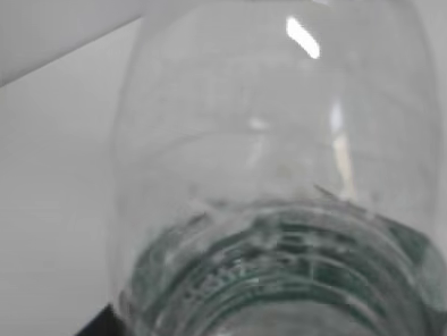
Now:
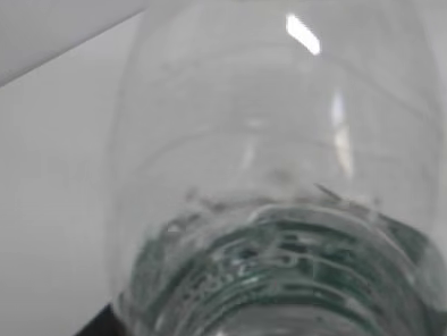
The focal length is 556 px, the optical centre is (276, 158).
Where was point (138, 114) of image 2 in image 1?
[147, 110]
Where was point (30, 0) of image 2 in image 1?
out of view
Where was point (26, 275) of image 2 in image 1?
[31, 267]
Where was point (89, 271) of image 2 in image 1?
[92, 265]
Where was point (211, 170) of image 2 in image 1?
[217, 168]
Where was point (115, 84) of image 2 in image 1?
[125, 80]
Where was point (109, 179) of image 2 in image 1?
[116, 174]
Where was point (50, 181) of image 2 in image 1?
[57, 174]
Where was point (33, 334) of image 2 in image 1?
[35, 325]
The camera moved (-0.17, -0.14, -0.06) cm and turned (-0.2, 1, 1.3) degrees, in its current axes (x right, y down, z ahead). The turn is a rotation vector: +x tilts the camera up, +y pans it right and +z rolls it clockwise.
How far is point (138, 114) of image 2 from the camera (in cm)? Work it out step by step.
Same point in image 1: (147, 110)
Lens distortion: small
Corrected for the turn = (147, 110) rotated by (0.2, -1, -1.3) degrees = (136, 111)
Disparity in y = 111 − 114 = -3 px, too small to triangulate
Depth by eye ≈ 35.3 cm
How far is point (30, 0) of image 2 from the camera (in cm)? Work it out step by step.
Same point in image 1: out of view, so can't triangulate
Depth by eye ≈ 42.3 cm
